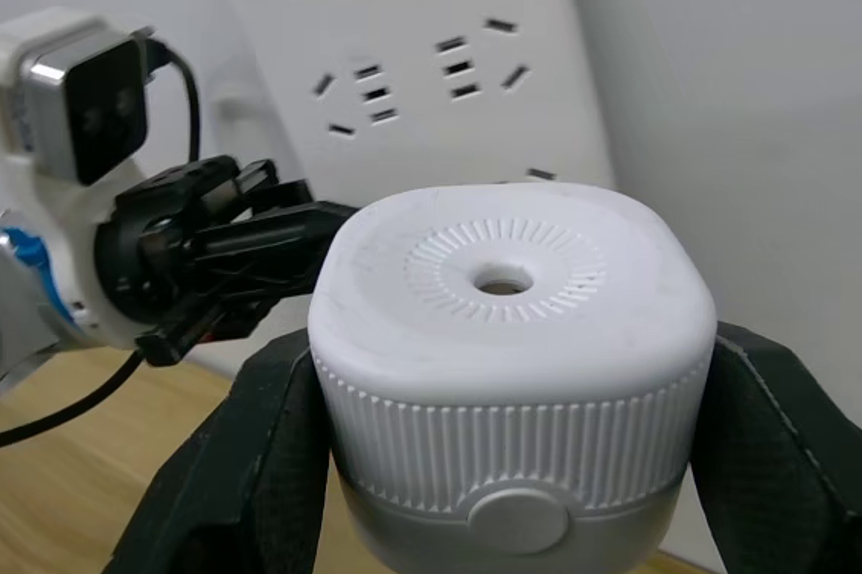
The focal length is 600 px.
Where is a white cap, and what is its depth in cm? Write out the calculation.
Pixel: (514, 335)
Edge pixels: (325, 392), (704, 378)
Apparent span = sqrt((704 - 325)**2 + (392 - 378)**2) = 379 px
True span ~ 4.8 cm
Distance = focal length * true span / apparent span = 600 * 4.8 / 379 = 7.6 cm
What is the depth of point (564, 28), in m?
0.159
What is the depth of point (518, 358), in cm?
6.9
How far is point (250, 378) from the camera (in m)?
0.077
